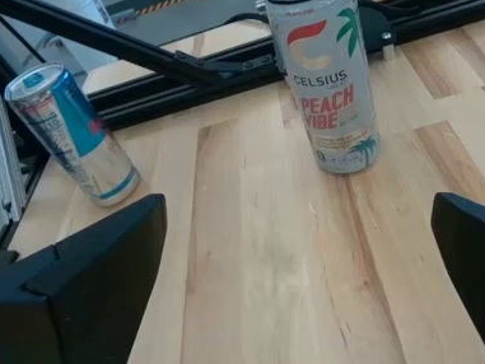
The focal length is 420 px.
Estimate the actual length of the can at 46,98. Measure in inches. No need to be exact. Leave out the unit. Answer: 5
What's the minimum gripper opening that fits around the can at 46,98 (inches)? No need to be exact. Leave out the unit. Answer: 2
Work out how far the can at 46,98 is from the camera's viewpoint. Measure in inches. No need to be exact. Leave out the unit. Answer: 13
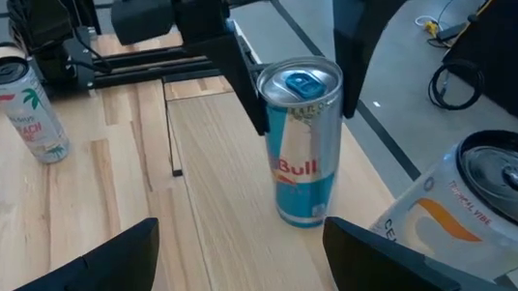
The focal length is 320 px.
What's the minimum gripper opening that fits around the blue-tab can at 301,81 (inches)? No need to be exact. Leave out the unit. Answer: 2
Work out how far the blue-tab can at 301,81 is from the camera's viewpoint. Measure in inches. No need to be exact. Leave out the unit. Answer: 8
